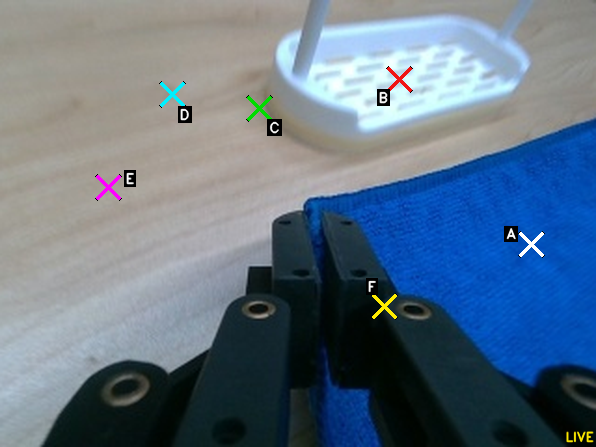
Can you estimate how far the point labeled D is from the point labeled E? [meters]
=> 0.064 meters
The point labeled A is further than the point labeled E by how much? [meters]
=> 0.034 meters
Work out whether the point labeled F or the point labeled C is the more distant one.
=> The point labeled C
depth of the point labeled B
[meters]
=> 0.223 meters
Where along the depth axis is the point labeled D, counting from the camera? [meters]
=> 0.189 meters
